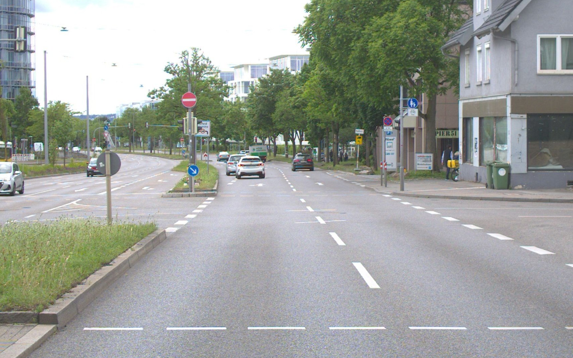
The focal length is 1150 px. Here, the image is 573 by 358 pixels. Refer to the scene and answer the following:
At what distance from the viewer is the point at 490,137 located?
164 feet

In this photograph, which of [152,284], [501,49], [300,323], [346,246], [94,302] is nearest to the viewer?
[300,323]

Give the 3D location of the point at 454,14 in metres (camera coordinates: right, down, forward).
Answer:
(8.69, -8.44, 59.47)

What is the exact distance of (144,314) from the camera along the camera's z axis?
11031 mm

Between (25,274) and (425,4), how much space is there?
4952cm

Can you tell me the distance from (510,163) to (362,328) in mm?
34200

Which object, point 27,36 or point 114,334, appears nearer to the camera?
point 114,334

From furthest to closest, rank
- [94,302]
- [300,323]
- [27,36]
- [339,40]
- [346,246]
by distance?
[339,40], [27,36], [346,246], [94,302], [300,323]

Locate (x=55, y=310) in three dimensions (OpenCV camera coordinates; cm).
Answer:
(-203, 115, 1013)

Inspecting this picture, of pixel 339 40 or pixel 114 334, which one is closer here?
pixel 114 334

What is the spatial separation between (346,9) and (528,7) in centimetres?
1865

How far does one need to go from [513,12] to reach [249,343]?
3704cm

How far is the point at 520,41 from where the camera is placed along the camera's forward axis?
1714 inches

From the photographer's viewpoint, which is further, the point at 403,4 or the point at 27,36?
the point at 403,4

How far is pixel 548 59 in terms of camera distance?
43537mm

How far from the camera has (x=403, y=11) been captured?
60122 millimetres

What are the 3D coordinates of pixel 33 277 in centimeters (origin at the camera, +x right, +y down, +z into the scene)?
(-236, 91, 1075)

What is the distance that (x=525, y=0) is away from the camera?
44287 millimetres

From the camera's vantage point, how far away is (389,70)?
58.5m

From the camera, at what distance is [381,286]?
1330cm

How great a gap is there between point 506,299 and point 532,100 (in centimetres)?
3218

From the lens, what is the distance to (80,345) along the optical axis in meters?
9.28

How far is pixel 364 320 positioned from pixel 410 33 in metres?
47.9
